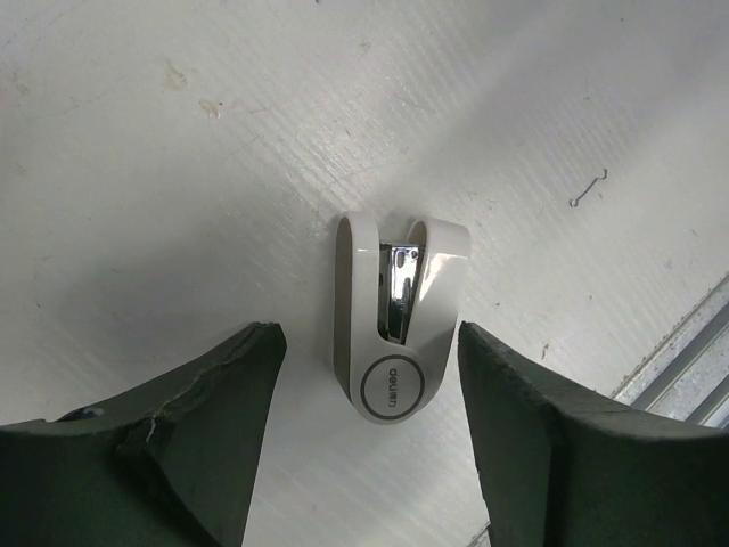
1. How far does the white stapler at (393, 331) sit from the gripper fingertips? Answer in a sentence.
The distance separating the white stapler at (393, 331) from the fingertips is 0.013 meters.
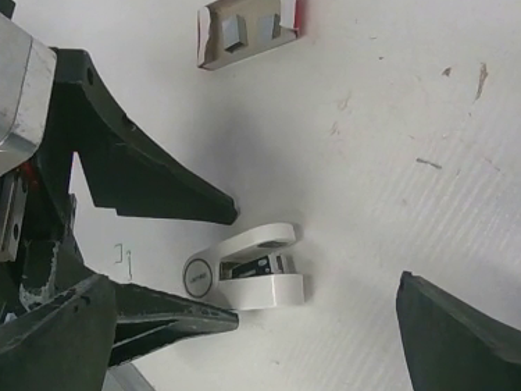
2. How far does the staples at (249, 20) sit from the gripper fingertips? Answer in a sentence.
The distance separating the staples at (249, 20) from the fingertips is 0.218 meters.
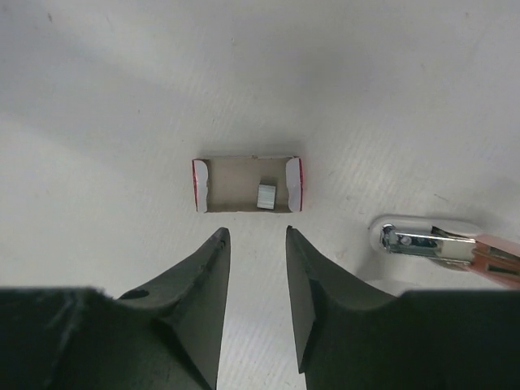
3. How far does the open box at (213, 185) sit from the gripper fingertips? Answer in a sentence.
The distance separating the open box at (213, 185) from the fingertips is 0.087 meters.
